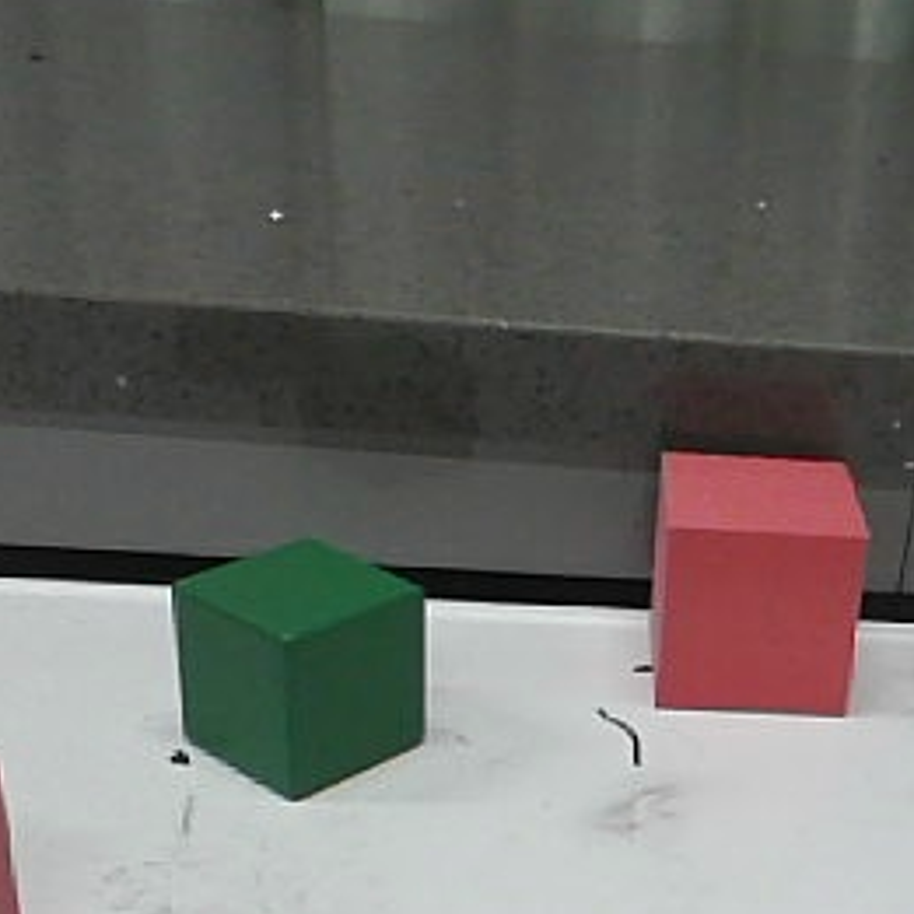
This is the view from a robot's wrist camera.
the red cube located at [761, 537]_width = 6.0 centimeters
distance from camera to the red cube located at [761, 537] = 49.3 centimeters
